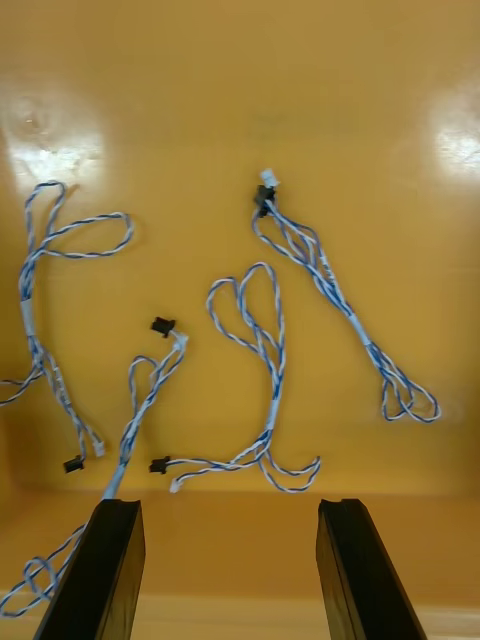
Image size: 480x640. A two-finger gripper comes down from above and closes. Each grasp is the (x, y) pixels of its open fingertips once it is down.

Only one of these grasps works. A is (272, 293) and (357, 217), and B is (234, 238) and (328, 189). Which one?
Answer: B

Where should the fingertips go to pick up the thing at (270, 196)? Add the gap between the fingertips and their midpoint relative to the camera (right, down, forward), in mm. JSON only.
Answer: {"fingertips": [[240, 234], [313, 190]], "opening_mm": 39, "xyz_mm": [21, -51, 187]}

